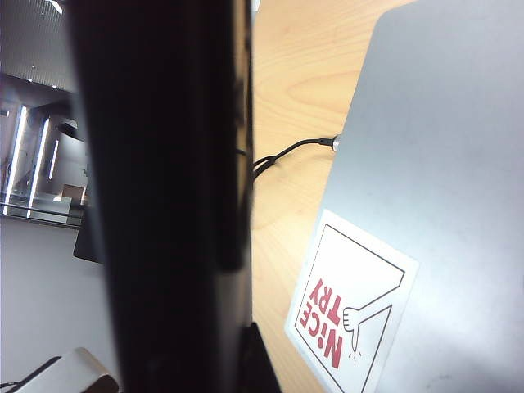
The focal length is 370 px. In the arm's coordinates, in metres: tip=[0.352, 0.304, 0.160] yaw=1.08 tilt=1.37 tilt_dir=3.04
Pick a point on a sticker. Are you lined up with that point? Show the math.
Sticker: pixel (350, 298)
Where the gripper would land if lowered straight down: (486, 375)
Offset right in the image ≈ -0.069 m
Offset up in the image ≈ 0.047 m
Image right, in the arm's axes = (cos(yaw), sin(yaw)) = (cos(1.08), sin(1.08)) = (0.471, 0.882)
Image up, in the arm's axes = (-sin(yaw), cos(yaw)) = (-0.882, 0.471)
Move = offset right × image right + offset up × image up = -0.069 × (0.471, 0.882) + 0.047 × (-0.882, 0.471) = (-0.074, -0.039) m
Target = tip + move = (0.352, 0.304) + (-0.074, -0.039) = (0.278, 0.265) m
Distance to move = √((-0.074)² + (-0.039)²) = 0.084 m
Lined up (within 0.02 m)? 0.084 ≥ 0.02, so no
